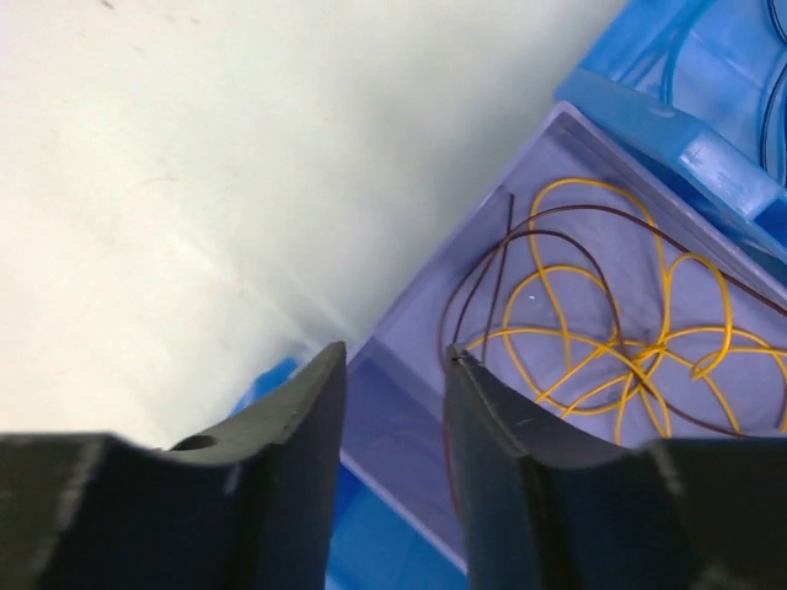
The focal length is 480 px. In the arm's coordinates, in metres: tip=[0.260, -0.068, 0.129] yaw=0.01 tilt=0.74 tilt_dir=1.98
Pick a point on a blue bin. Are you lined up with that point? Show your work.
Blue bin: at (681, 76)
Spot straight below the gripper: (468, 287)
Offset right in the picture ≈ 0.088 m
Offset up in the picture ≈ 0.094 m
Picture right, in the arm's axes = (cos(yaw), sin(yaw)) = (cos(0.01), sin(0.01)) = (1.000, 0.010)
Picture up, in the arm's axes = (-sin(yaw), cos(yaw)) = (-0.010, 1.000)
Move = offset right * picture right + offset up * picture up = 0.088 * (1.000, 0.010) + 0.094 * (-0.010, 1.000) = (0.087, 0.095) m
Goal = tip + move = (0.260, -0.068) + (0.087, 0.095) = (0.347, 0.027) m
Length of the move = sqrt(0.087^2 + 0.095^2) = 0.129 m
Lined up (within 0.02 m)? 0.129 >= 0.02, so no
